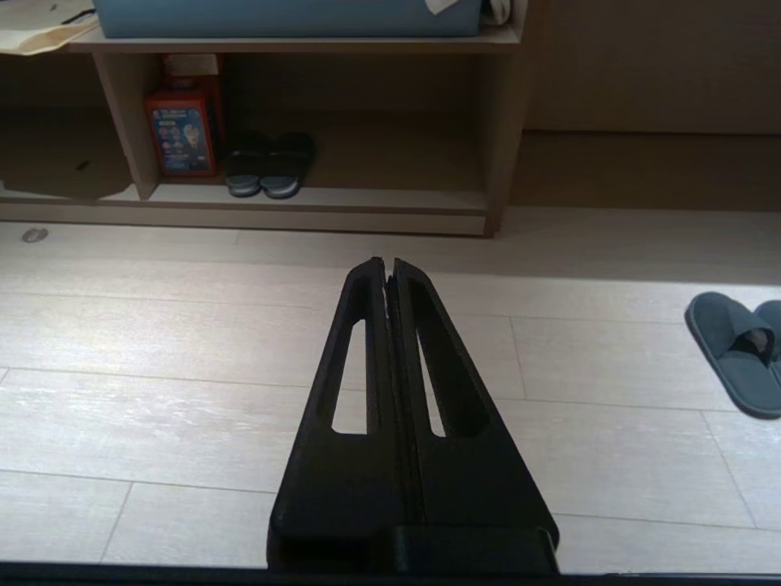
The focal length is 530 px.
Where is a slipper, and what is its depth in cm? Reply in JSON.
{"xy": [734, 336], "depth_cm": 92.7}
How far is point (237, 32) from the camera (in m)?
0.977
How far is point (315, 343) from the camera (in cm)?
99.1
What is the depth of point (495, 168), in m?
1.114
